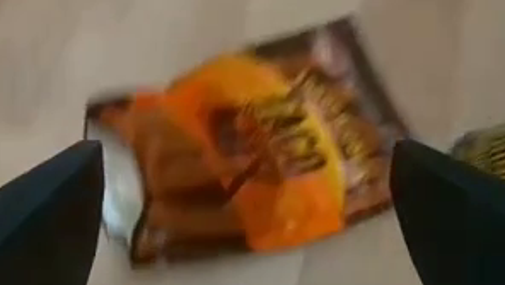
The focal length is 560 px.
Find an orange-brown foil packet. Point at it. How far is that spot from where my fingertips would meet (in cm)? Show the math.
Where the fingertips would meet: pixel (246, 174), depth ~ 11.0 cm
Orange-brown foil packet: pixel (249, 151), depth ~ 19.6 cm
Ahead = object depth - fingertip depth = 19.6 - 11.0 = 8.6 cm
Right of the fingertips ~ 0.9 cm
Down from the fingertips ~ 0.7 cm
Straight-line distance = sqrt(ahead**2 + right**2 + down**2) = sqrt(8.6**2 + 0.9**2 + 0.7**2) = 8.7 cm
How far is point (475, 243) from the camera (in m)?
0.079
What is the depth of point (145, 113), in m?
0.182
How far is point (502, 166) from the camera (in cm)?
18.3
